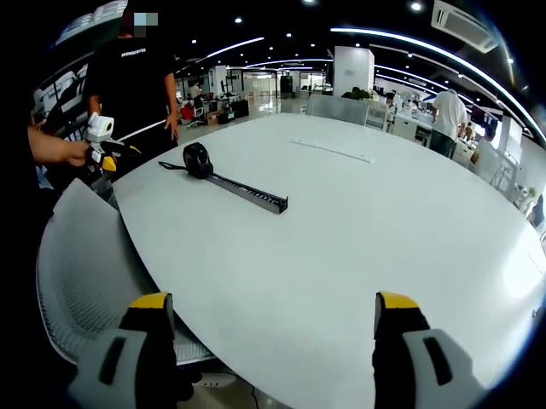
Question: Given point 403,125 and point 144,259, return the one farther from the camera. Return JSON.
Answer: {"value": "point 403,125"}

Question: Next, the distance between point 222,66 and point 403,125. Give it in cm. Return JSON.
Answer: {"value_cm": 563.9}

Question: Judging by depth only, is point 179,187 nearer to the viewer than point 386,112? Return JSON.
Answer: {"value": true}

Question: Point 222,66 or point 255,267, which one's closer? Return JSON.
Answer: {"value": "point 255,267"}

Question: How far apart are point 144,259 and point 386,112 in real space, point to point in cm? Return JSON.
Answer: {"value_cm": 308.5}

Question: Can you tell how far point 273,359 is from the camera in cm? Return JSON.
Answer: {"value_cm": 14.1}

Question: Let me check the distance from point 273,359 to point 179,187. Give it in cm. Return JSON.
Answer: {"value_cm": 42.3}

